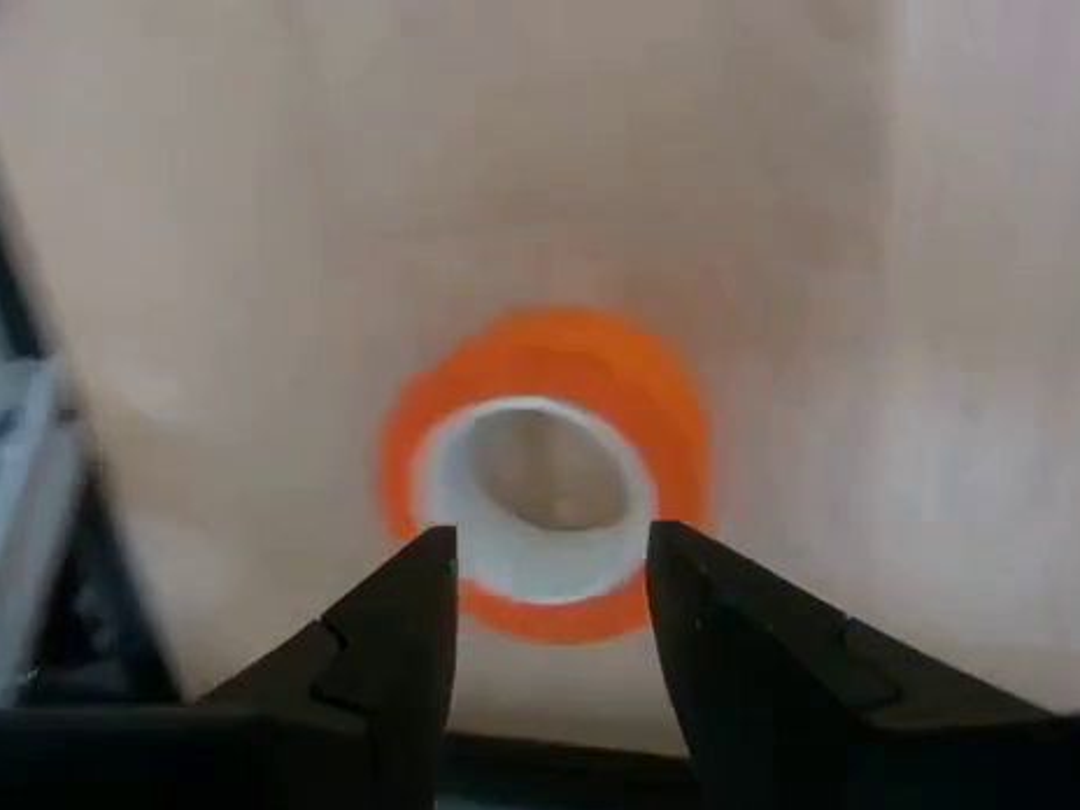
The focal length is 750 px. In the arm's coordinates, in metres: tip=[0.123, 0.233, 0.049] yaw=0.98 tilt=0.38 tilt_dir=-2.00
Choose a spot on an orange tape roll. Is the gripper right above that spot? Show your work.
Orange tape roll: pixel (541, 473)
Going straight down, the gripper lands at: (597, 460)
Error right in the image: about -0.016 m
Error up in the image: about -0.016 m
Image right, in the arm's axes = (cos(yaw), sin(yaw)) = (cos(0.98), sin(0.98)) = (0.557, 0.830)
Image up, in the arm's axes = (-sin(yaw), cos(yaw)) = (-0.830, 0.557)
Move = error right * image right + error up * image up = -0.016 * (0.557, 0.830) + (-0.016) * (-0.830, 0.557) = (0.004, -0.022) m
New position = tip + move = (0.123, 0.233) + (0.004, -0.022) = (0.127, 0.211) m
Length of the move = sqrt(0.004^2 + (-0.022)^2) = 0.022 m
Lined up (within 0.02 m)? 0.022 >= 0.02, so no
